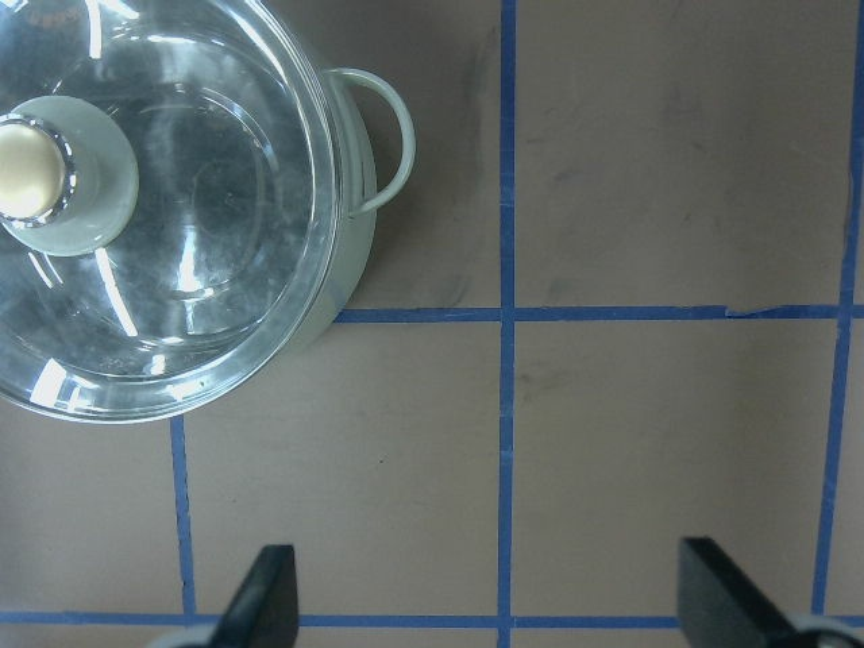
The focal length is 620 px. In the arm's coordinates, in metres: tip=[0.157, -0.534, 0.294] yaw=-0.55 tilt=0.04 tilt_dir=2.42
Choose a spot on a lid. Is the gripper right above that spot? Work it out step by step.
Lid: pixel (204, 243)
Where the gripper would land: (467, 369)
Offset right in the picture ≈ -0.151 m
Offset up in the picture ≈ 0.090 m
Picture right, in the arm's axes = (cos(yaw), sin(yaw)) = (cos(-0.55), sin(-0.55)) = (0.853, -0.523)
Picture up, in the arm's axes = (-sin(yaw), cos(yaw)) = (0.523, 0.853)
Move = offset right × picture right + offset up × picture up = -0.151 × (0.853, -0.523) + 0.090 × (0.523, 0.853) = (-0.082, 0.156) m
New position = tip + move = (0.157, -0.534) + (-0.082, 0.156) = (0.075, -0.378) m
Length of the move = √((-0.082)² + 0.156²) = 0.176 m
Lined up (within 0.02 m)? 0.176 ≥ 0.02, so no
